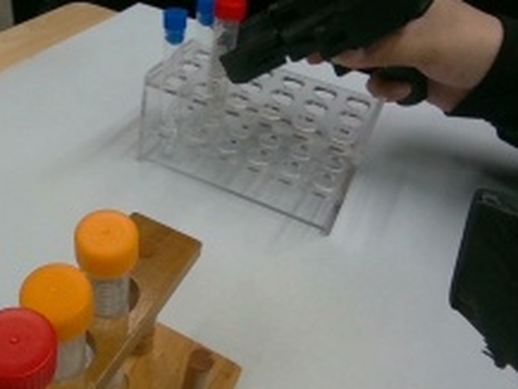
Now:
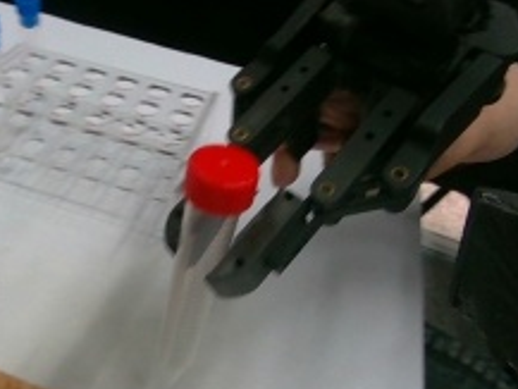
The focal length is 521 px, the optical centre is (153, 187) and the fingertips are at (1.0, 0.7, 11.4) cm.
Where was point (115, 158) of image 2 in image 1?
[280, 152]
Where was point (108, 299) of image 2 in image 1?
[269, 283]
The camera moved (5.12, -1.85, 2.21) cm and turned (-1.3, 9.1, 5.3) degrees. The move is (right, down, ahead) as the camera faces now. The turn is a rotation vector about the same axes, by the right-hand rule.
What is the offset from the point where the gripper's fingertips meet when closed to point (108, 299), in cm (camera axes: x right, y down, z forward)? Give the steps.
Same point in image 1: (269, 283)
Lens distortion: small
With the camera's turn undone = (269, 283) rotated by (1.3, -9.1, -5.3) degrees = (192, 262)
Shift in x = 192 − 108 = 84 px
Pixels from centre = 192 − 153 = 39 px
Depth = (focal length × move right − pixels from centre × move ahead) ÷ shift = (521 × 5.12 − 39 × 2.21) ÷ 84 = (2667.52 − 86.19) ÷ 84 = 2581.33 ÷ 84 = 30.7 cm
Right of the camera = (x − centre x) × depth ÷ focal length = (108 − 153) × 30.7 ÷ 521 = -2.7 cm
Down from the camera = (y − centre y) × depth ÷ focal length = (299 − 187) × 30.7 ÷ 521 = 6.6 cm
From the fingertips = (right, down, depth) − fingertips = (-2.7, 6.6, 30.7) − (1.0, 0.7, 11.4) = (-3.7, 5.9, 19.3) cm
Would closing now pinch that exact spot? no
